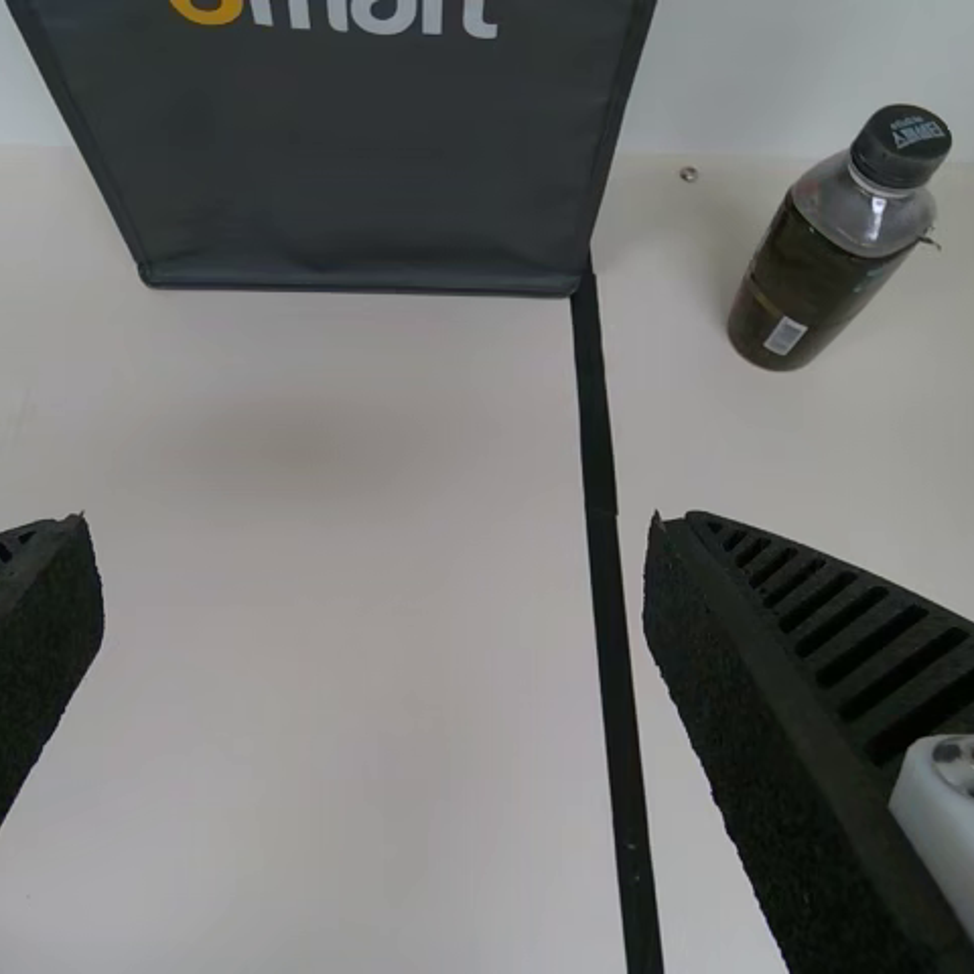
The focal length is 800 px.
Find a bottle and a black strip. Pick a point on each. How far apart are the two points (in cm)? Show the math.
Bottle: at (855, 218), depth ≈ 40.1 cm
Black strip: at (642, 934), depth ≈ 37.6 cm
Gap in the image plane ≈ 36.8 cm
Depth gap = 40.1 − 37.6 = 2.5 cm
Straight-line distance = √(gap in the image plane² + depth gap²) = √(36.8² + 2.5²) = 36.9 cm
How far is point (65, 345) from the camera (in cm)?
51.9
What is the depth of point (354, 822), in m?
0.40
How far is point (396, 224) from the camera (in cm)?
48.8
